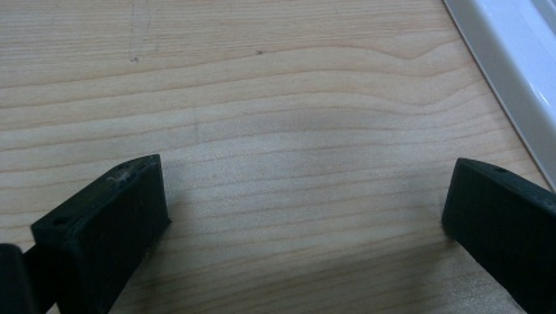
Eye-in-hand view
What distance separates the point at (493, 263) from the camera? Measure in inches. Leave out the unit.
2.8
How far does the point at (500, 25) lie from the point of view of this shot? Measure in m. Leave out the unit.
0.124
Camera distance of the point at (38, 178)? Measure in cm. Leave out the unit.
10.4
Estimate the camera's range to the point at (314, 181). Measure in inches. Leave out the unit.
4.1
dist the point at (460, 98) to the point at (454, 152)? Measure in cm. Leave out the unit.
2.7
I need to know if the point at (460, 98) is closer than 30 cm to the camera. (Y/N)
Y
